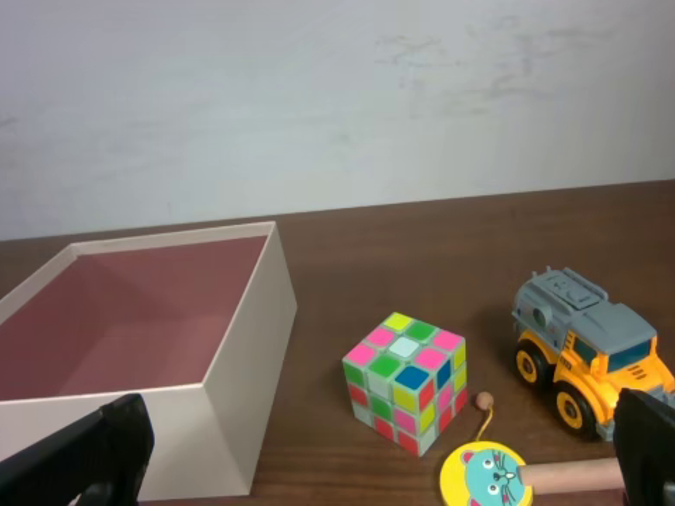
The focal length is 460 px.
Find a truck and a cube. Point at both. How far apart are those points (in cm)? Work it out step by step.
Truck: pixel (591, 345), depth ≈ 25.7 cm
Cube: pixel (407, 381), depth ≈ 26.0 cm
Difference across the image ≈ 10.6 cm
Depth difference = 26.0 − 25.7 = 0.3 cm
Straight-line distance = √(difference across the image² + depth difference²) = √(10.6² + 0.3²) = 10.6 cm
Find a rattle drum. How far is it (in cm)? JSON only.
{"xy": [487, 475], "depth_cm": 25.3}
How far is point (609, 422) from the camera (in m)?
0.252
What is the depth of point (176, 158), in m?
0.607
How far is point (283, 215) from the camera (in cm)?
63.3
